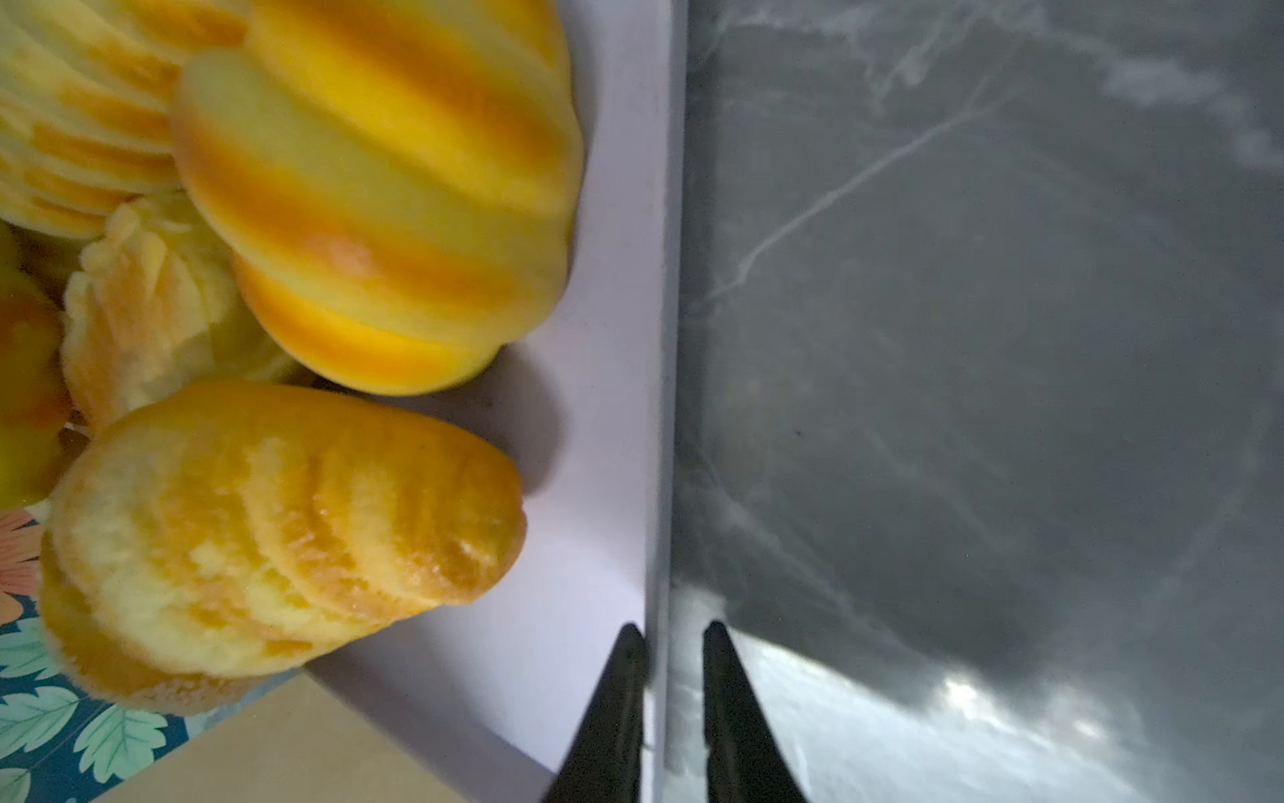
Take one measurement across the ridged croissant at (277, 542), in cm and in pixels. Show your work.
Physical size ~ 6.1 cm
Opposite edges: (213, 382), (322, 654)
Size in pixels = sqrt((322 - 213)**2 + (654 - 382)**2) = 293 px
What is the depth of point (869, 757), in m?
0.092
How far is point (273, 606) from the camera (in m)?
0.090
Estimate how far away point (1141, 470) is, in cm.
6.5
